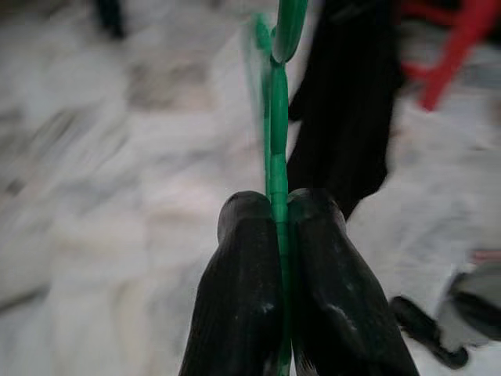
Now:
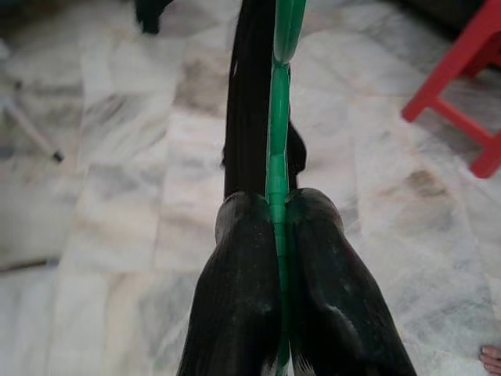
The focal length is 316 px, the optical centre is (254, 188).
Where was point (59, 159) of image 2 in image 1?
[16, 190]
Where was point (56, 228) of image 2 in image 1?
[35, 258]
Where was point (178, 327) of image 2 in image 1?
hidden
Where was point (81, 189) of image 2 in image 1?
[52, 212]
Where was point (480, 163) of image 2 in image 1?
[424, 99]
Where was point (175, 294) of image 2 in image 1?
[183, 289]
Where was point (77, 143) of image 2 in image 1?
[33, 168]
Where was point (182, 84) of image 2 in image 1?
[131, 86]
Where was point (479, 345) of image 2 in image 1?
[468, 251]
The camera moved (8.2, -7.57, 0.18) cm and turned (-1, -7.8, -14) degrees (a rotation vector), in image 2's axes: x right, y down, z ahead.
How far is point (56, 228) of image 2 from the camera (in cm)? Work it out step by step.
In image 1: (35, 258)
Lens distortion: small
With the camera's turn undone = (35, 258) rotated by (1, 7.8, 14) degrees = (85, 201)
Disparity in x = 85 - 56 = 29 px
Pixels from centre = 85 - 254 = -169 px
Depth = (focal length × move right - pixels from centre × move ahead) / disparity = (316 × 8.2 - (-169) × 0.18) / 29 = (2591.2 - (-30.42)) / 29 = 2621.62 / 29 = 90.4 cm
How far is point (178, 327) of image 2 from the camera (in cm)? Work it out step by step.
In image 1: hidden, so can't triangulate
Depth by eye ≈ 80.8 cm
